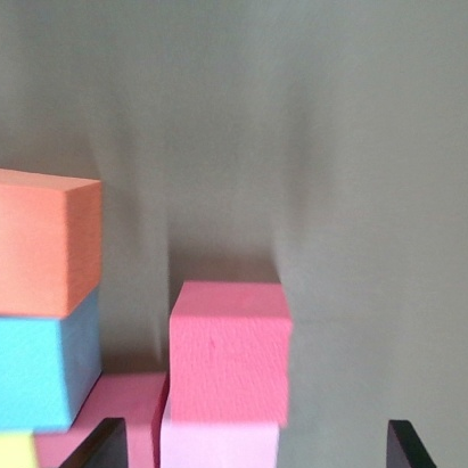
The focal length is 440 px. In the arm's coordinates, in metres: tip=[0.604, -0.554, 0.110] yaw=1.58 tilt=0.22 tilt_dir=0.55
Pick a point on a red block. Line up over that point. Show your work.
Red block: pixel (229, 327)
Where the gripper would land: (251, 379)
Offset right in the image ~ -0.009 m
Offset up in the image ~ 0.027 m
Image right, in the arm's axes = (cos(yaw), sin(yaw)) = (cos(1.58), sin(1.58)) = (-0.009, 1.000)
Image up, in the arm's axes = (-sin(yaw), cos(yaw)) = (-1.000, -0.009)
Move = offset right * image right + offset up * image up = -0.009 * (-0.009, 1.000) + 0.027 * (-1.000, -0.009) = (-0.027, -0.009) m
Target = tip + move = (0.604, -0.554) + (-0.027, -0.009) = (0.577, -0.563) m
Distance to move = sqrt((-0.027)**2 + (-0.009)**2) = 0.028 m
Lined up to begin with (within 0.02 m)? 0.028 >= 0.02, so no
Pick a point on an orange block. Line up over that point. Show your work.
Orange block: pixel (9, 239)
Where the gripper would land: (251, 379)
Offset right in the image ~ -0.103 m
Offset up in the image ~ 0.071 m
Image right, in the arm's axes = (cos(yaw), sin(yaw)) = (cos(1.58), sin(1.58)) = (-0.009, 1.000)
Image up, in the arm's axes = (-sin(yaw), cos(yaw)) = (-1.000, -0.009)
Move = offset right * image right + offset up * image up = -0.103 * (-0.009, 1.000) + 0.071 * (-1.000, -0.009) = (-0.070, -0.104) m
Target = tip + move = (0.604, -0.554) + (-0.070, -0.104) = (0.534, -0.658) m
Distance to move = sqrt((-0.070)**2 + (-0.104)**2) = 0.125 m
Lined up to begin with (within 0.02 m)? 0.125 >= 0.02, so no
